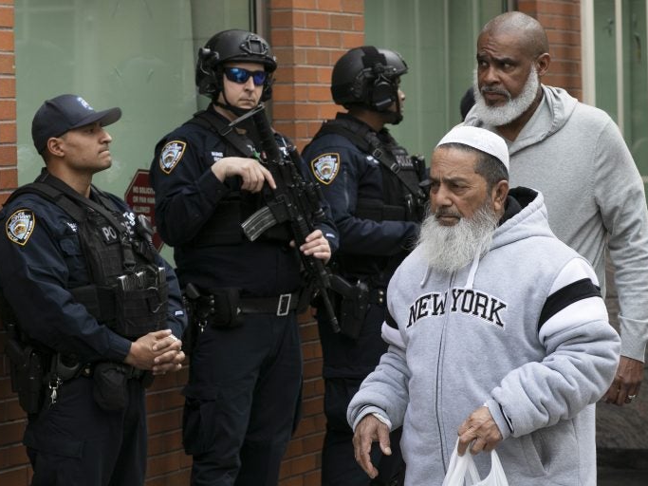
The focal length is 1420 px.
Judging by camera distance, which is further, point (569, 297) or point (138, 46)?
point (138, 46)

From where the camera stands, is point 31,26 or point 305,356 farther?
point 305,356

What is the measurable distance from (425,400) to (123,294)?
68.1 inches

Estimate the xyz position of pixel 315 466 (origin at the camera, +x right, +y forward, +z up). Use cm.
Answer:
(-4, 729, -115)

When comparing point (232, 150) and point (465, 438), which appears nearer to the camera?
point (465, 438)

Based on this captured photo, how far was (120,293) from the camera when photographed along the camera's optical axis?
5.05m

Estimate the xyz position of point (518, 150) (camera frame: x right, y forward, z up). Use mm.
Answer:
(670, 4876, 319)

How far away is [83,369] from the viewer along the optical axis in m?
5.06

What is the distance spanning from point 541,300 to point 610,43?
679cm

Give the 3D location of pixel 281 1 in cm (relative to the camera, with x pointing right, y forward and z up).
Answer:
(-21, 708, 121)

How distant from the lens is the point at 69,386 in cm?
503

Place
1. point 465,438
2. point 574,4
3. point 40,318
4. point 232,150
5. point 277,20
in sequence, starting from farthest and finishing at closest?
point 574,4 > point 277,20 > point 232,150 > point 40,318 > point 465,438

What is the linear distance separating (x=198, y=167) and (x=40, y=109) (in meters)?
0.84

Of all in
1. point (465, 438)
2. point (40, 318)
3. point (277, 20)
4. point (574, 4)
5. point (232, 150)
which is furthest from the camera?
point (574, 4)

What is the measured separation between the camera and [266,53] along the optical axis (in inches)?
238

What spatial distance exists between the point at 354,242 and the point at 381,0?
7.38ft

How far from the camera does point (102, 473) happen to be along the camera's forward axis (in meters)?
5.13

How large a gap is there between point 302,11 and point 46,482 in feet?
9.93

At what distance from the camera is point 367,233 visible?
255 inches

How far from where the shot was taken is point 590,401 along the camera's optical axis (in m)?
3.52

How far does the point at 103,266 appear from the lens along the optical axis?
5.05 meters

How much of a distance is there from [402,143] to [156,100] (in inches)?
84.8

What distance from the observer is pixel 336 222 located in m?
6.43
